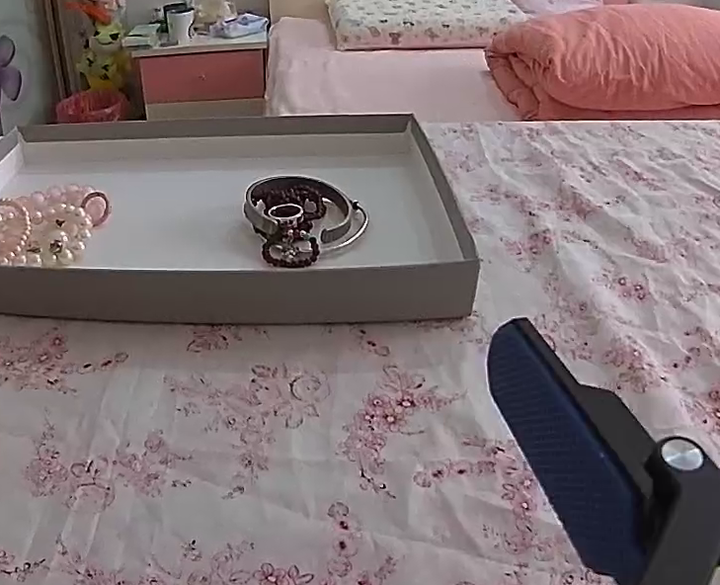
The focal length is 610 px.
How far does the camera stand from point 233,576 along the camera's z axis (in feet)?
0.640

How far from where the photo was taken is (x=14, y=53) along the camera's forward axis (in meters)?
1.746

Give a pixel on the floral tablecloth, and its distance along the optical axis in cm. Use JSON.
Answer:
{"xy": [238, 501], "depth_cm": 22.2}

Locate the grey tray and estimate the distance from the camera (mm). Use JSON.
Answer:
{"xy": [179, 293], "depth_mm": 290}

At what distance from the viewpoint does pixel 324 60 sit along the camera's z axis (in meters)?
1.728

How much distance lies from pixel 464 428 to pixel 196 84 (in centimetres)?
197.3

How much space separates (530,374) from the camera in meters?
0.102

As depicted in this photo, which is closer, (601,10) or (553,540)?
(553,540)

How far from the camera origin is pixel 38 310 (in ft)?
0.965

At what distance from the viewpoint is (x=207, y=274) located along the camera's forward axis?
0.283 meters

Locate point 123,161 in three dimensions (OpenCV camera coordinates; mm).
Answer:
(-188, -102, 452)

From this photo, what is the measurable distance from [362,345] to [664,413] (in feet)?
0.491

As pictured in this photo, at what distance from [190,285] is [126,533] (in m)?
0.127

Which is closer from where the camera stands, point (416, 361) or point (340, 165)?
point (416, 361)

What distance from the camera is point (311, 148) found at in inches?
18.28

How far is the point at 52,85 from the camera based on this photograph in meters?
2.102

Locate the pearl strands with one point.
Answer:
(31, 230)

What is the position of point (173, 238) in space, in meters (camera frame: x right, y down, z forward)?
(-0.117, -0.032, 0.370)

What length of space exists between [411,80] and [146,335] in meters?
1.458

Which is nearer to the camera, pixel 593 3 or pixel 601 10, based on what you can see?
pixel 601 10
